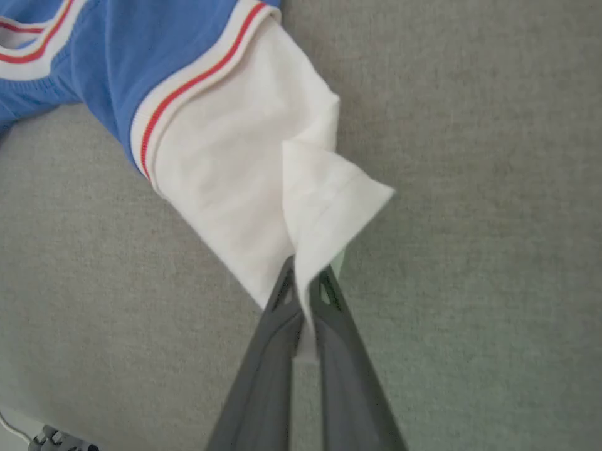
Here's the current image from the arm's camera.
greater camera distance (the surface at (150, 347), the cloth at (258, 182)) = The surface at (150, 347)
range to the surface at (554, 208) = 108 mm
d_depth(the surface at (135, 404), the surface at (555, 33)) = 61 mm
the surface at (566, 227) observed depth = 107 mm
the surface at (594, 405) depth estimate = 103 mm
